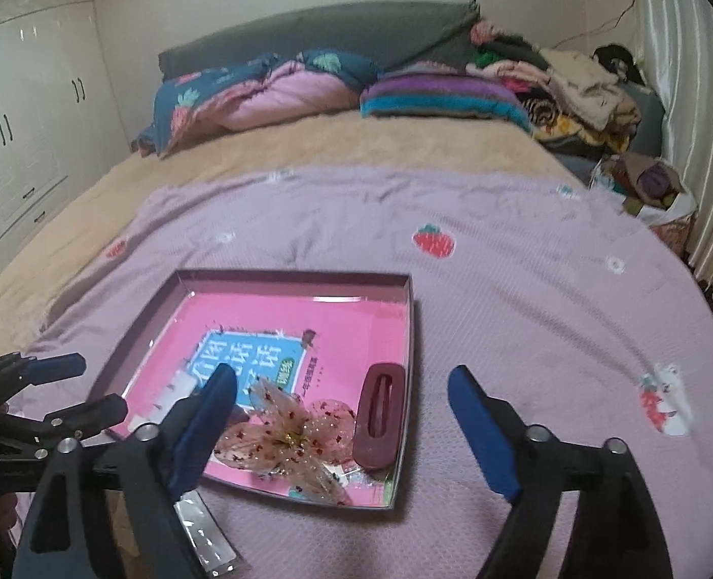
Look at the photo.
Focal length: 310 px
> in the picture how much farther away point x=522, y=48 is than point x=205, y=247
(in millimetres) Answer in JSON.
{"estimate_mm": 685}
> in the picture how much farther away point x=225, y=333 is than point x=473, y=392
(in millimetres) Answer in JSON.
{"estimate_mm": 224}
> in the picture how much farther away point x=575, y=172 is than point x=208, y=227
(in millimetres) Answer in JSON.
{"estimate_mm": 665}
